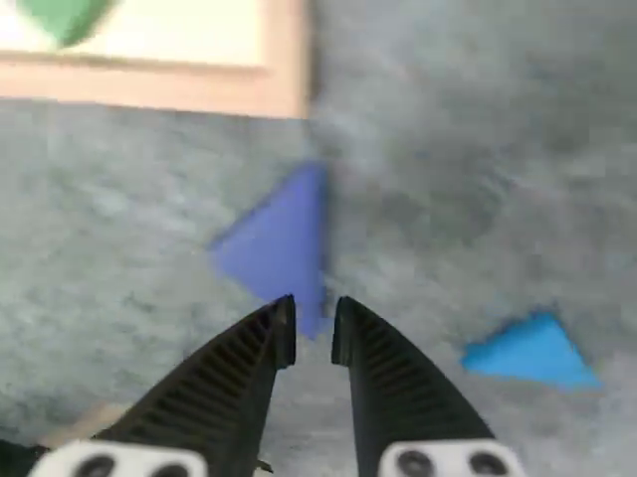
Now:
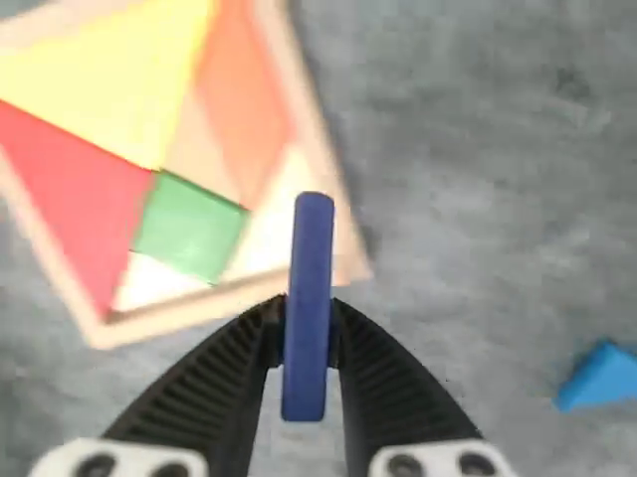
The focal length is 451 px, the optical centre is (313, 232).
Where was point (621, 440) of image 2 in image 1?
[508, 424]
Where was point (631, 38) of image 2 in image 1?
out of view
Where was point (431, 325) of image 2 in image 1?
[355, 223]
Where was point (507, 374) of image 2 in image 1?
[418, 312]
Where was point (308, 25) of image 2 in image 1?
out of view
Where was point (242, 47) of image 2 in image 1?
out of view
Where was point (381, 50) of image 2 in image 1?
out of view
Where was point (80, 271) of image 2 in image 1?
out of view
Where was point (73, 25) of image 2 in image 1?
out of view
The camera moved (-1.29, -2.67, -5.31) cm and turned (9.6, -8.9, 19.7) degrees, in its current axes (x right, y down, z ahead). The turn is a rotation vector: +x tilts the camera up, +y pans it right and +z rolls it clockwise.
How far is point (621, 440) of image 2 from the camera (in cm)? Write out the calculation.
Same point in image 1: (508, 424)
Lens distortion: small
Without the rotation = (508, 424) rotated by (-9.6, 8.9, -19.7) degrees = (698, 437)
Shift in x = 698 - 621 = 77 px
Pixels from centre = 698 - 313 = 385 px
Depth = (focal length * move right - pixels from centre * move ahead) / shift = (451 * (-1.29) - 385 * (-5.31)) / 77 = (-581.79 - (-2044.35)) / 77 = 1462.56 / 77 = 19.0 cm
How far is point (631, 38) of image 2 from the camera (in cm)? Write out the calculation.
Same point in image 1: out of view, so can't triangulate
Depth: about 14.5 cm
